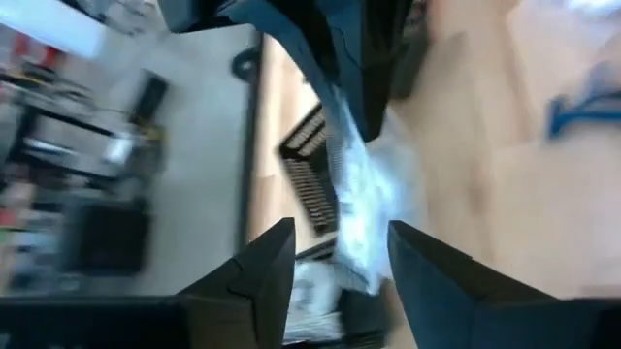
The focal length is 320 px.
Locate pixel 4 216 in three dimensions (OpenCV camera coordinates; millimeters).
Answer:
(-2290, 290, 2308)

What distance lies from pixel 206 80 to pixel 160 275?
5.554 feet

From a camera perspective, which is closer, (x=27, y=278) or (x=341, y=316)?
(x=341, y=316)

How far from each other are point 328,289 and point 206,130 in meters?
2.448

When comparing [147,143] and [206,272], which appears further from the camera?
[147,143]

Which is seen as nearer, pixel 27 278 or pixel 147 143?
pixel 27 278

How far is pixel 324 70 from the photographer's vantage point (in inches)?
5.45

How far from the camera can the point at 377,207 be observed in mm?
130

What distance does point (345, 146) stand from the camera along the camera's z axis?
5.71 inches

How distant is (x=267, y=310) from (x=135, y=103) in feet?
12.084

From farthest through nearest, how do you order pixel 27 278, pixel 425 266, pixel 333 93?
pixel 27 278
pixel 333 93
pixel 425 266

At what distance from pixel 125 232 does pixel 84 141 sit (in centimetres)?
170.9

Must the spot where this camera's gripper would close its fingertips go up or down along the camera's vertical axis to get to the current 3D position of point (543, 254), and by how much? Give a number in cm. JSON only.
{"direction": "down", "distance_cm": 4.7}

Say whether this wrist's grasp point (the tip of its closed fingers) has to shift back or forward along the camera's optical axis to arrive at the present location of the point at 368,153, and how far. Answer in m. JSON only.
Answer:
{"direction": "forward", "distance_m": 0.030}

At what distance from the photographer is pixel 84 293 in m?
2.573

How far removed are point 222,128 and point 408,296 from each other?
97.67 inches

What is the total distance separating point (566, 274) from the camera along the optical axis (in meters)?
0.255

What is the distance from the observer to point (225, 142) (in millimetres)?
2336

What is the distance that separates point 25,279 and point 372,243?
3.184 metres

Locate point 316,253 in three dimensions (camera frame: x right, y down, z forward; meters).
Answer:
(0.004, 0.089, 0.367)

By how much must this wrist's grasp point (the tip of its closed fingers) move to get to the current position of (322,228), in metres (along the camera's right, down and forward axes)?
(0.001, 0.042, 0.269)

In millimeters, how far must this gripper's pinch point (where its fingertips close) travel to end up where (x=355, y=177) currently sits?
37

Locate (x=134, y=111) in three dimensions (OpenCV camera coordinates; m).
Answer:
(-1.830, -0.682, 3.192)

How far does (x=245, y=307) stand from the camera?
0.056 m

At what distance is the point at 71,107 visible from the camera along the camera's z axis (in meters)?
3.304

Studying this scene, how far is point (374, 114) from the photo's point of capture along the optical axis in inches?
5.38

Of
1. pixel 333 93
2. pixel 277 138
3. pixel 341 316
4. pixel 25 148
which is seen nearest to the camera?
pixel 333 93
